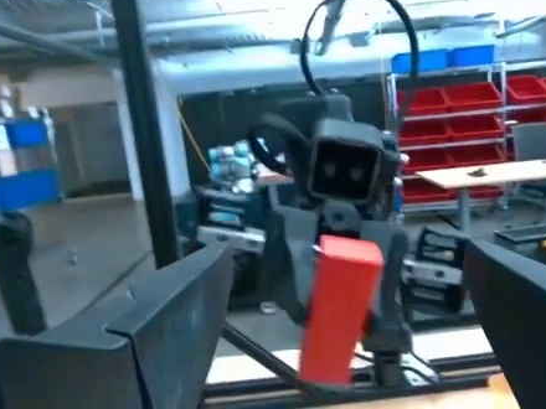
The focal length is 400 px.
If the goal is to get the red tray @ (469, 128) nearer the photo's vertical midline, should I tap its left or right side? right
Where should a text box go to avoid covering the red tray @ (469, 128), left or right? left
